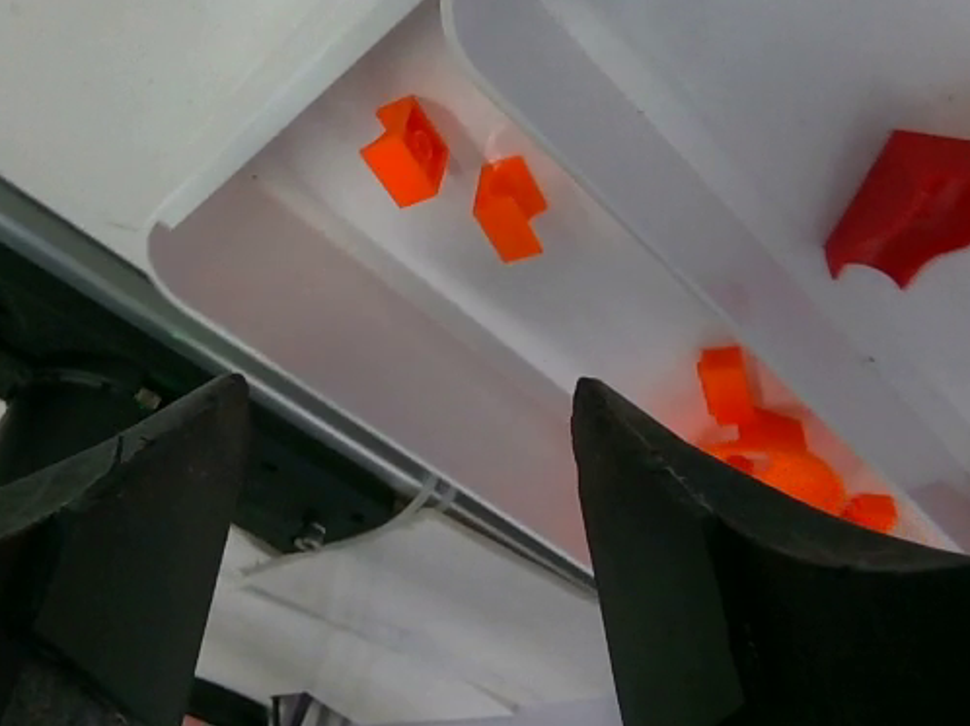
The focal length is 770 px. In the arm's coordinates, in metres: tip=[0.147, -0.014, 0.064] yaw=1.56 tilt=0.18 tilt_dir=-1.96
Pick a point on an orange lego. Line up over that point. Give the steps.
Orange lego: pixel (408, 158)
Going straight down, the gripper lands at: (447, 226)
Gap right in the image ≈ -0.006 m
Gap up in the image ≈ 0.028 m
Image right, in the arm's axes = (cos(yaw), sin(yaw)) = (cos(1.56), sin(1.56)) = (0.011, 1.000)
Image up, in the arm's axes = (-sin(yaw), cos(yaw)) = (-1.000, 0.011)
Move = gap right × image right + gap up × image up = -0.006 × (0.011, 1.000) + 0.028 × (-1.000, 0.011) = (-0.028, -0.006) m
Target = tip + move = (0.147, -0.014) + (-0.028, -0.006) = (0.119, -0.020) m
Length of the move = √((-0.028)² + (-0.006)²) = 0.029 m
Lined up to begin with (within 0.02 m)? 0.029 ≥ 0.02, so no
